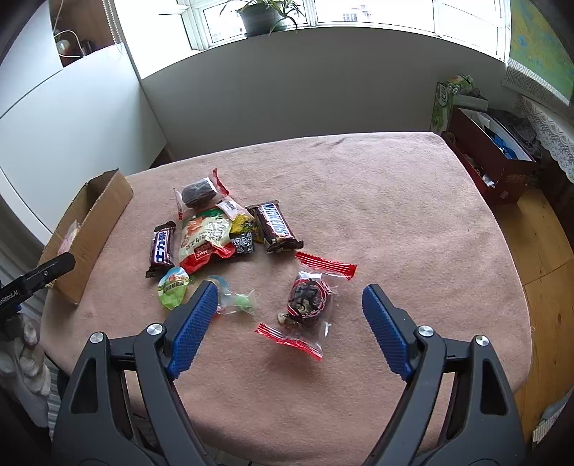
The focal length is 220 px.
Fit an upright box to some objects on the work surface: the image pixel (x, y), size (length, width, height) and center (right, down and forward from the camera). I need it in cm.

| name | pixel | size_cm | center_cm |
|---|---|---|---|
| clear red snack package | [304, 325] | [8.4, 5.3, 2.8] | [1.8, 5.7, 17.7] |
| brown chocolate bar | [277, 235] | [6.3, 3.3, 2.1] | [-1.3, -0.3, 23.3] |
| red white snack bag | [205, 234] | [8.3, 6.9, 1.6] | [-9.8, 0.3, 25.0] |

